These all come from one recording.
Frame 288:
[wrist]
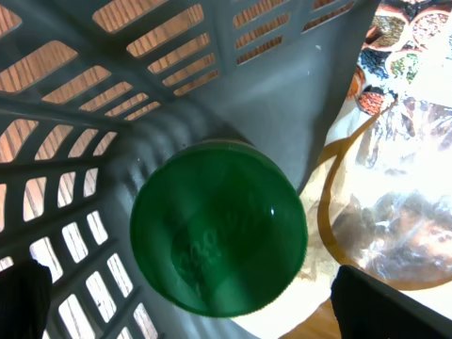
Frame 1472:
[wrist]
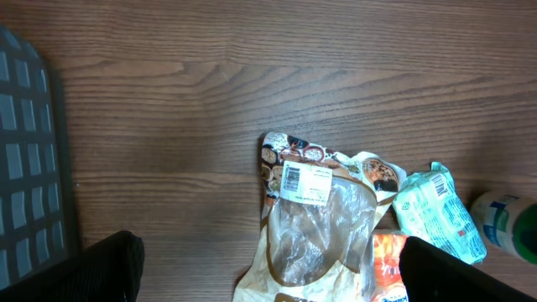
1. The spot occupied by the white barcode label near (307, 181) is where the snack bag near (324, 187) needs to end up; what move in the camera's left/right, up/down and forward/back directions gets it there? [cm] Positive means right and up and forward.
(-1.8, 0.6, 0.0)
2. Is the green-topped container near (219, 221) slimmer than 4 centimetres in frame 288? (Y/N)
N
